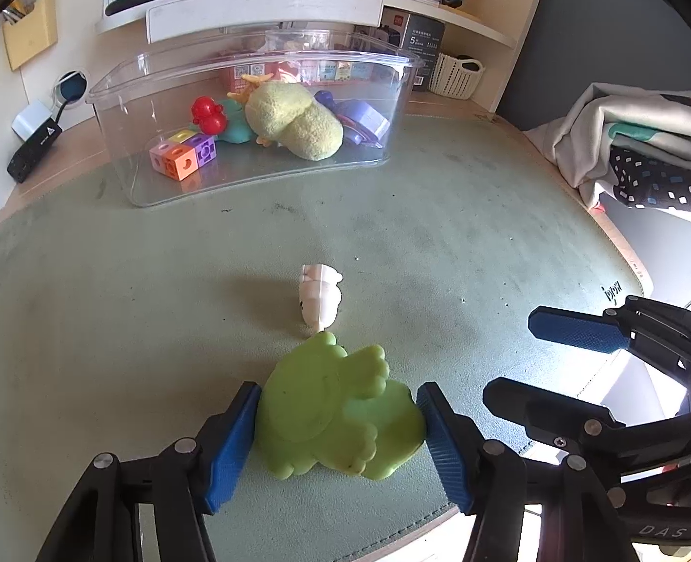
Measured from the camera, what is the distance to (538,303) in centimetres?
17.9

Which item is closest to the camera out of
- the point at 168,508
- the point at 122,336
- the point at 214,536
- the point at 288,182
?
the point at 168,508

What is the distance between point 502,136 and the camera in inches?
14.29

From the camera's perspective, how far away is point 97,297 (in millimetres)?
133

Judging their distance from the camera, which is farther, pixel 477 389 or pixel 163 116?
pixel 163 116

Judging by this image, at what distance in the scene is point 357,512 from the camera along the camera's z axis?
0.096m

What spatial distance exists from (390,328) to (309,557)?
0.116 metres

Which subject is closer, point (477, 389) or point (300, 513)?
point (300, 513)

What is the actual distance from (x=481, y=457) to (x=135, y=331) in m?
0.161

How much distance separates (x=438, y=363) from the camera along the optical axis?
143mm

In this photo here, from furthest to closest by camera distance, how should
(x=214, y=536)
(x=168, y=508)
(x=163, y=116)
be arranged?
(x=163, y=116)
(x=214, y=536)
(x=168, y=508)

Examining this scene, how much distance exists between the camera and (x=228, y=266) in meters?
0.158

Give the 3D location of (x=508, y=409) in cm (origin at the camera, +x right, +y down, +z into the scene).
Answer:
(6.4, 4.9, 9.7)

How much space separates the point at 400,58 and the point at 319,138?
8.3 centimetres

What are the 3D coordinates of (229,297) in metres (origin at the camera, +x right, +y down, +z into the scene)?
(-0.060, 0.008, 0.147)

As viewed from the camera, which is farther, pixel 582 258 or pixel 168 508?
pixel 582 258

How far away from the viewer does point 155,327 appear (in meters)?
0.130

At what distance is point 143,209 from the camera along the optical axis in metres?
0.178

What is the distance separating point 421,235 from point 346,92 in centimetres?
11.1

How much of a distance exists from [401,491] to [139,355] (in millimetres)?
139

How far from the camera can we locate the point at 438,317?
0.159 metres

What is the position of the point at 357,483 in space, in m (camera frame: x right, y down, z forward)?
(0.005, 0.083, 0.104)

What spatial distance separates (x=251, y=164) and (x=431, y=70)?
1.218 ft
